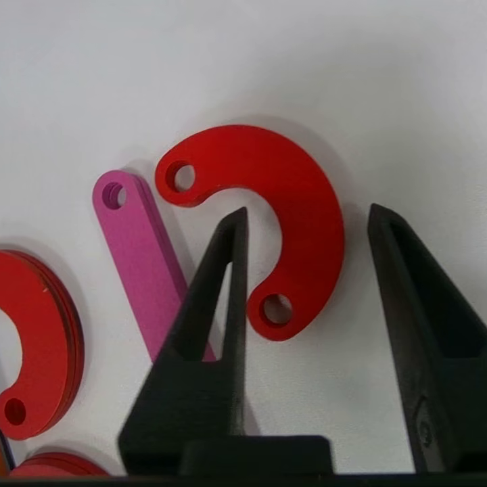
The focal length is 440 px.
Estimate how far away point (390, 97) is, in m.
0.118
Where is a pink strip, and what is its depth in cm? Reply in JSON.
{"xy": [132, 224], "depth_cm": 13.6}
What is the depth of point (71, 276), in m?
0.149
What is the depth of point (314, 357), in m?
0.125
